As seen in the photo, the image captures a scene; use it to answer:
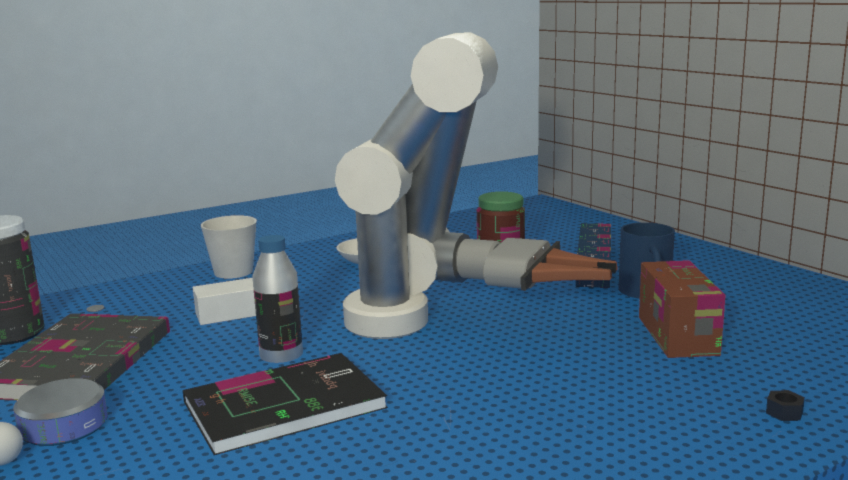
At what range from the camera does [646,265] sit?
106.9 cm

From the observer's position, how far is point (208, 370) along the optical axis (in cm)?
99.3

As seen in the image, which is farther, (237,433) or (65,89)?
(65,89)

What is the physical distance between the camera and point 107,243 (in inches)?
149.61

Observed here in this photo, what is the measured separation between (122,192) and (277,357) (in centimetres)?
338.9

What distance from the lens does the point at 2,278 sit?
1055 millimetres

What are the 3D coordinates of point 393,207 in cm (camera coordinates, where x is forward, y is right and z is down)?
(104.1, -3.7, -3.9)

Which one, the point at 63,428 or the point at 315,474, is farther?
the point at 63,428

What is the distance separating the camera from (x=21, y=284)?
1.072 m

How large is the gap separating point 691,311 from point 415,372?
31.9 cm

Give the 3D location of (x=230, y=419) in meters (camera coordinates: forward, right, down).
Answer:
(0.849, -0.191, 0.177)

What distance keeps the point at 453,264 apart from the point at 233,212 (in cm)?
332.2

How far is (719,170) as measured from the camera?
1361 millimetres

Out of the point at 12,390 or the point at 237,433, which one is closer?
the point at 237,433

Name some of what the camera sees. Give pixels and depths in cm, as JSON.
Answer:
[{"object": "box", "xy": [681, 309], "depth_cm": 97.0}, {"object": "mug", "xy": [642, 252], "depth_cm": 115.0}]

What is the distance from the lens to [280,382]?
92.4 cm

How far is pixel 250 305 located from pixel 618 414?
1.696 ft

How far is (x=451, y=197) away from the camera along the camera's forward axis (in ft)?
3.510
